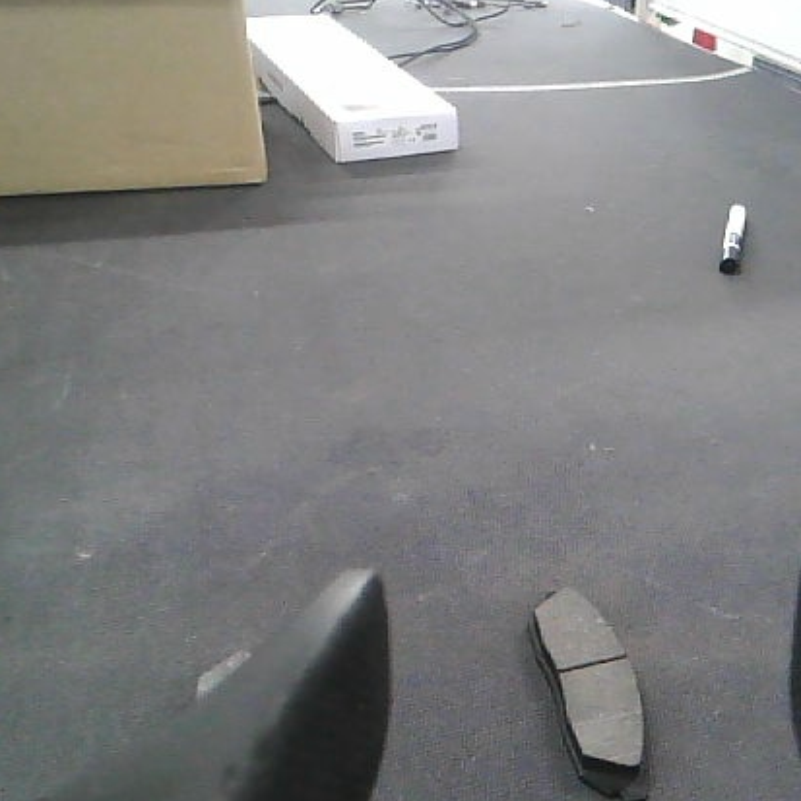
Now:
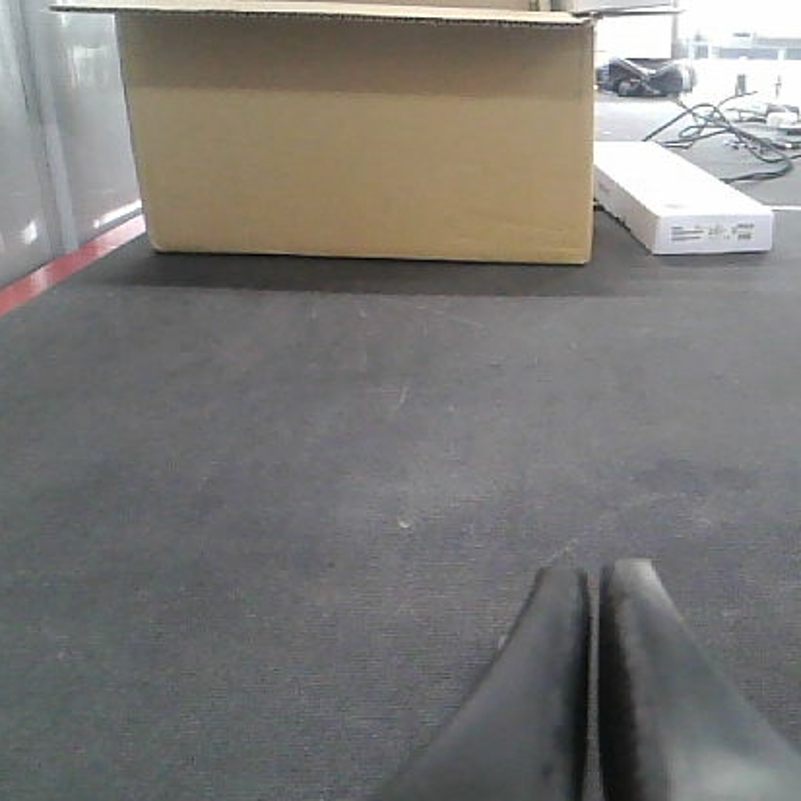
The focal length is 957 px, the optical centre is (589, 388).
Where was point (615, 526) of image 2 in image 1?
[312, 516]
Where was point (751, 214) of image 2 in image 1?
[433, 113]
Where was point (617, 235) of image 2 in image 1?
[296, 139]
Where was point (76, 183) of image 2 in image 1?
out of view
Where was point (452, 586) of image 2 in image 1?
[145, 619]
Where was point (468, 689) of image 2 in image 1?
[172, 734]
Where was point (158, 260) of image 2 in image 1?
out of view
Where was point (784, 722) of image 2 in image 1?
[474, 701]
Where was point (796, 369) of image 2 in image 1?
[484, 299]
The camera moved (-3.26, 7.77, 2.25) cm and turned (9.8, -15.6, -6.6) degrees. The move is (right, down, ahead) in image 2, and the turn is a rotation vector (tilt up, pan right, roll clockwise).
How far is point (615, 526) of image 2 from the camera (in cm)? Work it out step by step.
In image 1: (312, 516)
Lens distortion: small
Without the rotation = (312, 516) rotated by (-9.8, 15.6, 6.6) degrees = (553, 661)
Shift in y = 661 − 526 = 135 px
Pixels from centre = 661 − 388 = 273 px
Depth = (focal length × move down − pixels from centre × move ahead) / shift = (957 × 7.77 − 273 × 2.25) / 135 = (7435.89 − 614.25) / 135 = 6821.64 / 135 = 50.5 cm
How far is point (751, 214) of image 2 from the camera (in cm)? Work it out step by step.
In image 1: (433, 113)
Lens distortion: small
Without the rotation = (433, 113) rotated by (-9.8, 15.6, 6.6) degrees = (718, 284)
Shift in y = 284 − 214 = 70 px
Pixels from centre = 284 − 388 = -104 px
Depth = (focal length × move down − pixels from centre × move ahead) / shift = (957 × 7.77 − (-104) × 2.25) / 70 = (7435.89 − (-234)) / 70 = 7669.89 / 70 = 109.6 cm
